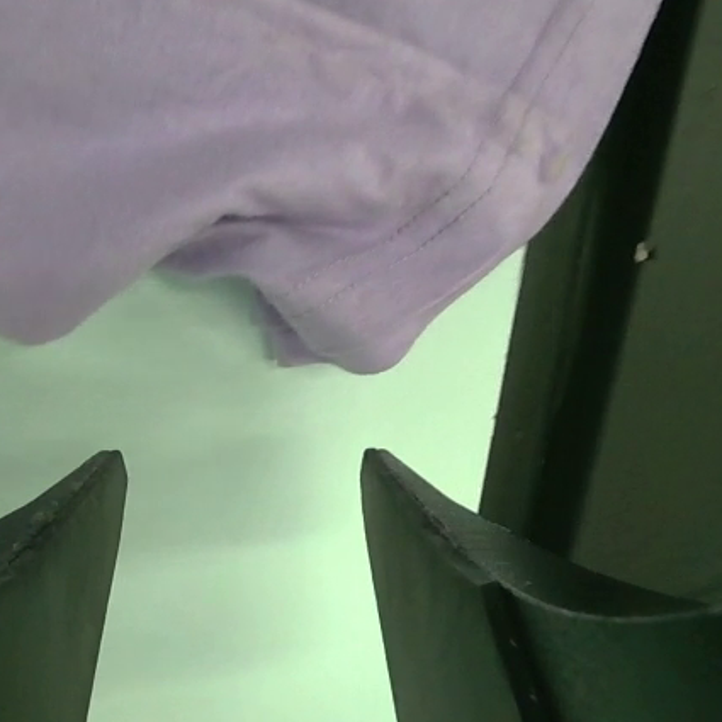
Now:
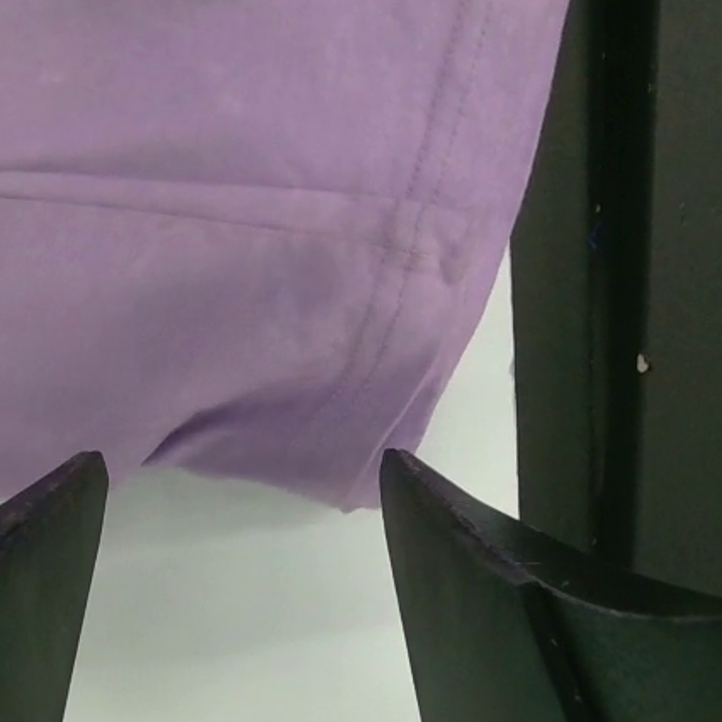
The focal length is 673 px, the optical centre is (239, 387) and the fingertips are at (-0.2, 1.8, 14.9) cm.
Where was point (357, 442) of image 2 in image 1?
[370, 313]
